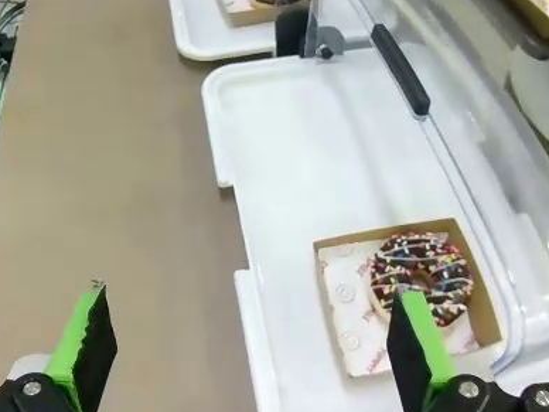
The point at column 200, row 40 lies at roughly 0.670 meters from the camera.
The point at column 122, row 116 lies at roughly 0.600 meters from the camera.
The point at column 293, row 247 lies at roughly 0.495 meters from the camera.
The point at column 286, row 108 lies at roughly 0.595 meters from the camera.
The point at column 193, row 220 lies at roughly 0.519 meters from the camera.
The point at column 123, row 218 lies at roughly 0.518 meters from the camera.
